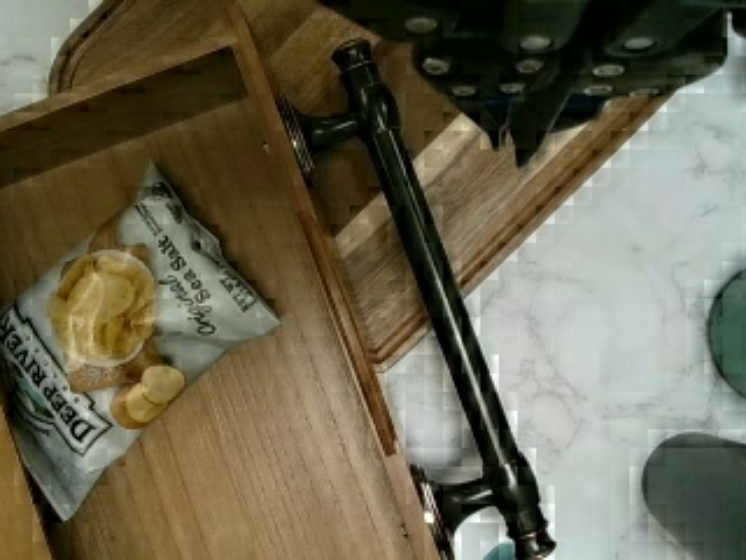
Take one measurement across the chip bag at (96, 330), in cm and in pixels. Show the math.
Physical size: about 11.0 cm
Opposite edges: (44, 273), (166, 405)
Size in the image = sqrt((166 - 44)^2 + (405 - 273)^2) = 180 px
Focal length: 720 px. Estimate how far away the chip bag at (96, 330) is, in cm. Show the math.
Distance = focal length * physical size / size in the image = 720 * 11.0 / 180 = 44.0 cm
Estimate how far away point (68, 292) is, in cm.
42.9
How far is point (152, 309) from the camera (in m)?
0.417
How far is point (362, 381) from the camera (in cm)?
38.6
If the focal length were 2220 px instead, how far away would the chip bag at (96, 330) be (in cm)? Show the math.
Distance = focal length * physical size / size in the image = 2220 * 11.0 / 180 = 135.7 cm
